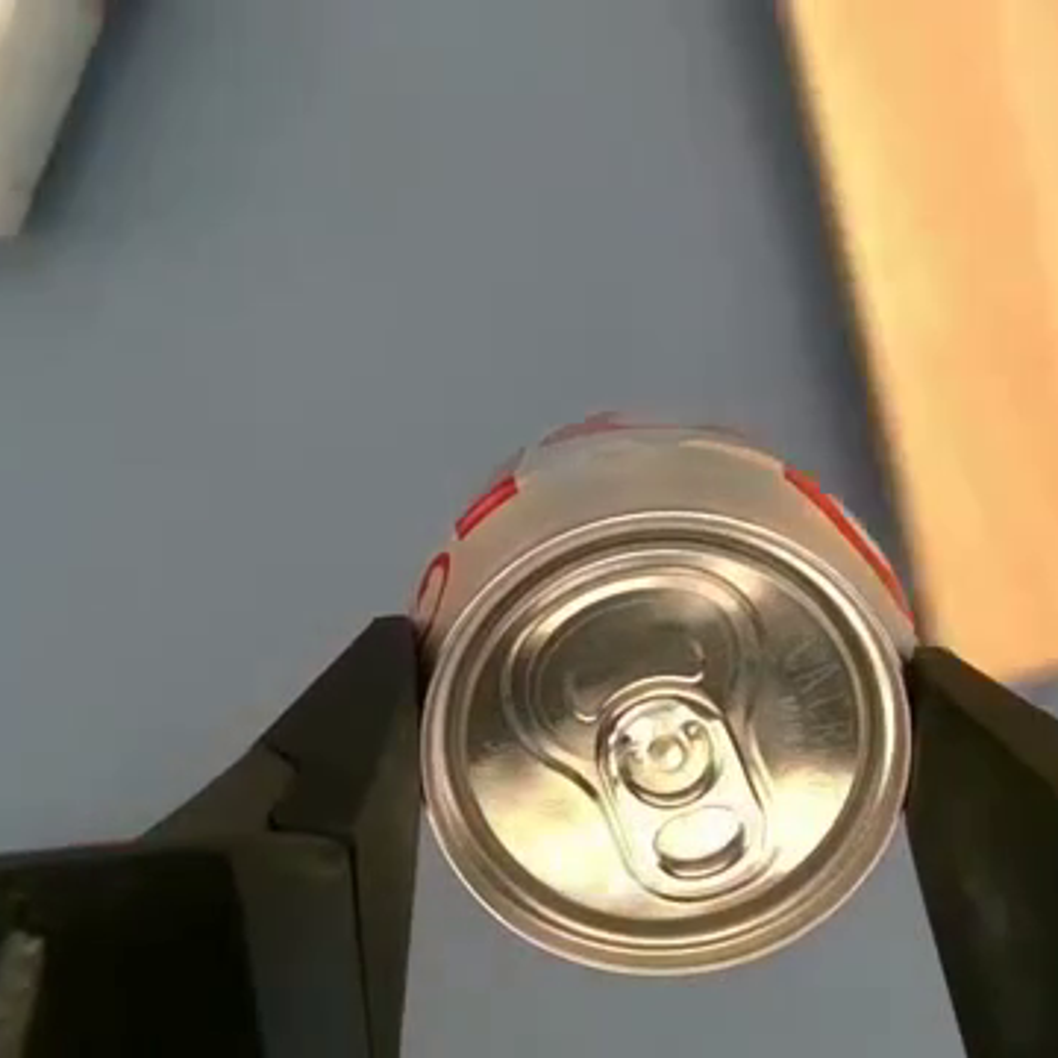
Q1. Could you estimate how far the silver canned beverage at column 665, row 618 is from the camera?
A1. Estimated at 9.8 centimeters.

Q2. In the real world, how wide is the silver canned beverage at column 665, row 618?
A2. Maybe 4.8 centimeters.

